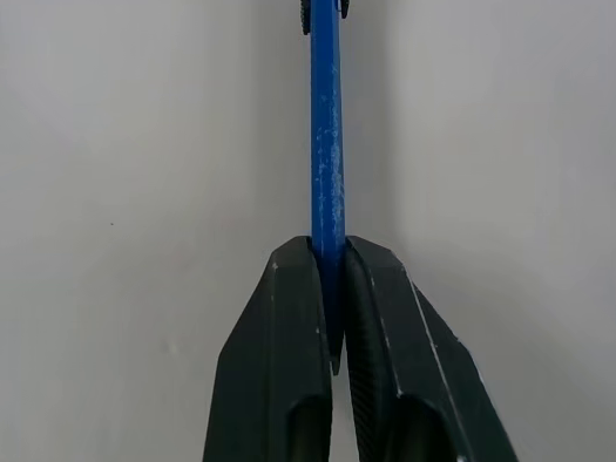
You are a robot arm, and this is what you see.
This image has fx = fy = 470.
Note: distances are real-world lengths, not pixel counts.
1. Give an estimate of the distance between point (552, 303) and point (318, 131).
About 66 mm.
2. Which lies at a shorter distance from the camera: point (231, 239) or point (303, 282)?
Point (303, 282).
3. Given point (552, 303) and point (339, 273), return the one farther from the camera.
Point (552, 303).
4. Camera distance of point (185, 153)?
About 115 mm.
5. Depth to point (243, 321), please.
About 69 mm.
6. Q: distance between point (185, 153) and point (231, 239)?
About 25 mm.
